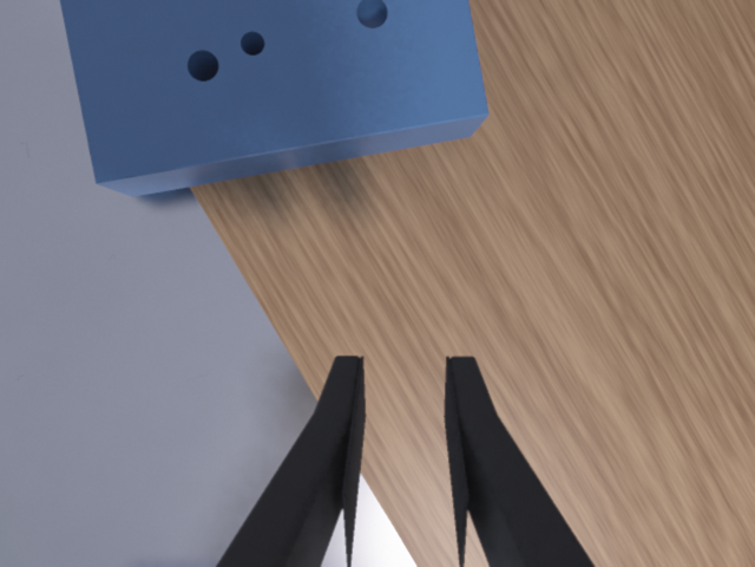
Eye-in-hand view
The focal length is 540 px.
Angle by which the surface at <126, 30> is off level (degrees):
0°
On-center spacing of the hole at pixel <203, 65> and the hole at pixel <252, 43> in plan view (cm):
1.7 cm
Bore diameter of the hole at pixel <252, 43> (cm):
0.8 cm
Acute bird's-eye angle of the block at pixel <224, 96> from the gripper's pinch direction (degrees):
10°
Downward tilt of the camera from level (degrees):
87°
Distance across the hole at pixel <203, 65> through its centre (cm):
1.0 cm
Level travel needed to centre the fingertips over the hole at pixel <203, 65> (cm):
11.2 cm
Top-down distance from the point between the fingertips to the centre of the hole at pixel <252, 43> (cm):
11.1 cm
